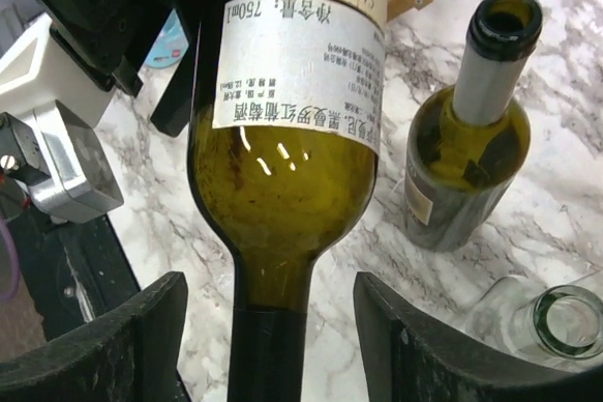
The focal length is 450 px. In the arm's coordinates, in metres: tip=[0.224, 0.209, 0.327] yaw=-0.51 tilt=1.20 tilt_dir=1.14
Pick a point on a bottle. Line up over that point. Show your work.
Bottle: at (470, 126)
Going straight down, the gripper lands at: (273, 282)
Gap right in the image ≈ 0.091 m
Gap up in the image ≈ 0.100 m
Image right, in the arm's axes = (cos(yaw), sin(yaw)) = (cos(-0.51), sin(-0.51)) = (0.873, -0.488)
Image up, in the arm's axes = (-sin(yaw), cos(yaw)) = (0.488, 0.873)
Move = gap right * image right + gap up * image up = 0.091 * (0.873, -0.488) + 0.100 * (0.488, 0.873) = (0.128, 0.043) m
New position = tip + move = (0.224, 0.209) + (0.128, 0.043) = (0.352, 0.252) m
Distance to move = sqrt(0.128^2 + 0.043^2) = 0.135 m
Lined up already (within 0.02 m)? 0.135 >= 0.02, so no
